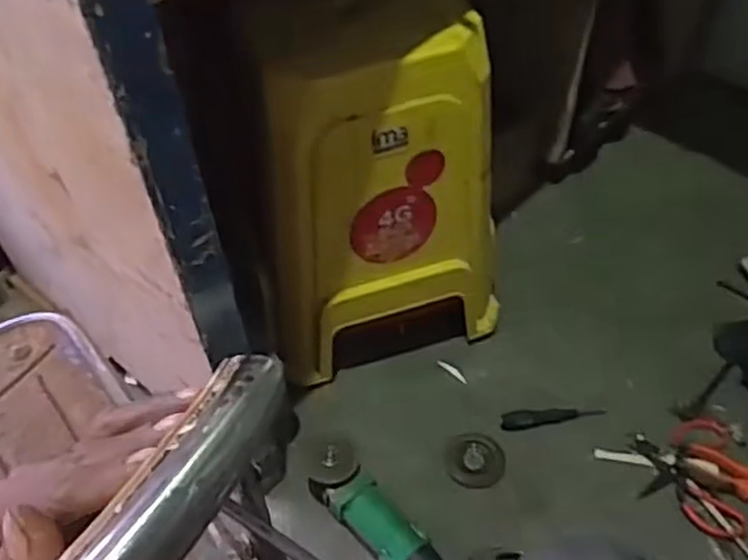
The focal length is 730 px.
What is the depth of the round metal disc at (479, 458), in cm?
102.3
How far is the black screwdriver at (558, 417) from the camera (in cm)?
105.3
